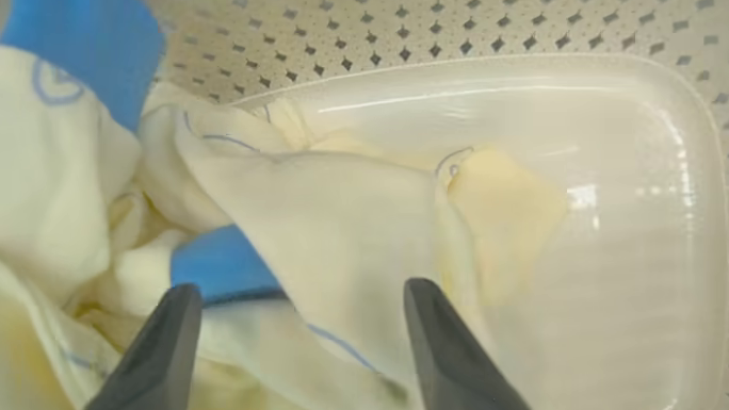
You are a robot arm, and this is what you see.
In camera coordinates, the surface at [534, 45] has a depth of twenty-one centimetres.
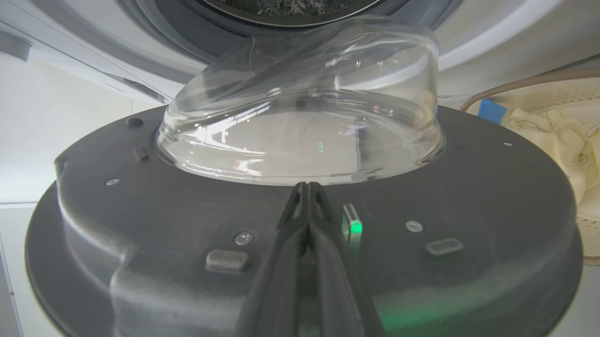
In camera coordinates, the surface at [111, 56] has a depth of twenty-five centimetres.
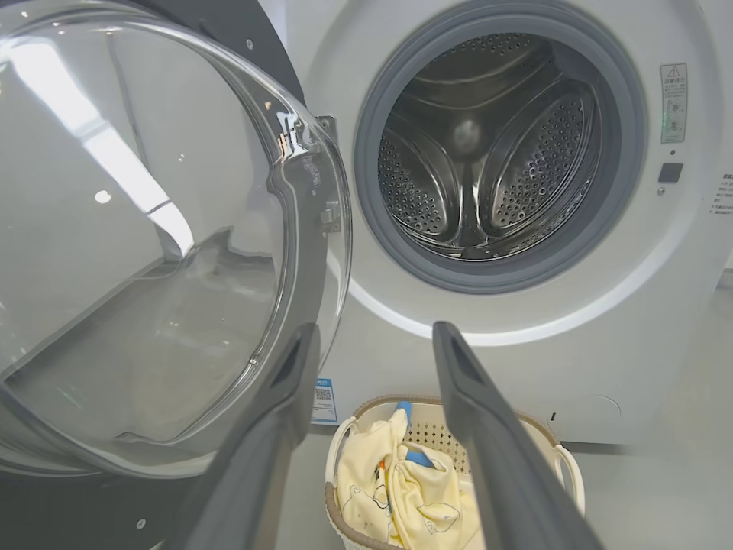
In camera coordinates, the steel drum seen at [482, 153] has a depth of forty-seven centimetres.
